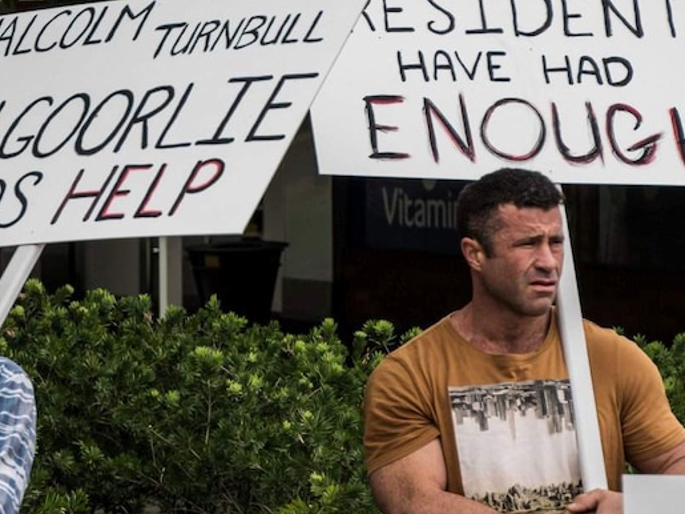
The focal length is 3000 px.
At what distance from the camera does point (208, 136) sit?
19.3ft

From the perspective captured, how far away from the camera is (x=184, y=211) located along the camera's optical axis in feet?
18.6

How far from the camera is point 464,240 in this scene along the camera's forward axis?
5.66 m

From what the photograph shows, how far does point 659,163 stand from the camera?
6.71m

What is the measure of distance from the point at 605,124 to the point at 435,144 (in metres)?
0.41

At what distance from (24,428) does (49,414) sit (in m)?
3.71

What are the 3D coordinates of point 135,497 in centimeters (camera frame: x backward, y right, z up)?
(-887, -61, -71)

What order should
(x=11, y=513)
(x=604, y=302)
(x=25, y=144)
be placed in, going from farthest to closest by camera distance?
(x=604, y=302) → (x=25, y=144) → (x=11, y=513)

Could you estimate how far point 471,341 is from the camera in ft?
18.3

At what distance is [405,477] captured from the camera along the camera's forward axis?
216 inches

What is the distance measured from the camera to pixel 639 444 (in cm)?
558

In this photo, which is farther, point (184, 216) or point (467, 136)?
point (467, 136)

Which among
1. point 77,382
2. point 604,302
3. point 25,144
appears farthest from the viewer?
point 604,302

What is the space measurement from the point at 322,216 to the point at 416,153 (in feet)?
51.1

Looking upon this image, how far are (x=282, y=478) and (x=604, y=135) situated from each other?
6.37ft

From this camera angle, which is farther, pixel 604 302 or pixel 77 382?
pixel 604 302

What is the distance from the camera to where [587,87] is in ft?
22.4

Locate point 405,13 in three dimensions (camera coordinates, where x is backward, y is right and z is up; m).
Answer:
(-7.03, 0.15, 0.57)

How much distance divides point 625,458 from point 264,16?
1.26m

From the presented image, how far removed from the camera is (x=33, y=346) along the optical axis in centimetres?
986

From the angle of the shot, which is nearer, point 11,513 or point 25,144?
point 11,513

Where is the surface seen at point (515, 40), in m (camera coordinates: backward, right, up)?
(-7.02, 0.40, 0.51)

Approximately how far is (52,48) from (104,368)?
2792 mm
